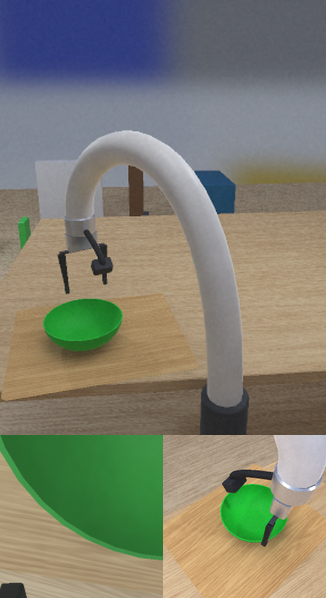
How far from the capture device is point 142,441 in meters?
0.181

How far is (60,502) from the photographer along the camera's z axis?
0.509ft

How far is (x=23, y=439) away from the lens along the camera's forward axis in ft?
0.474

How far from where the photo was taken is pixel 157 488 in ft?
0.599

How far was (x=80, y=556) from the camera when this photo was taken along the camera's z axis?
0.243 metres
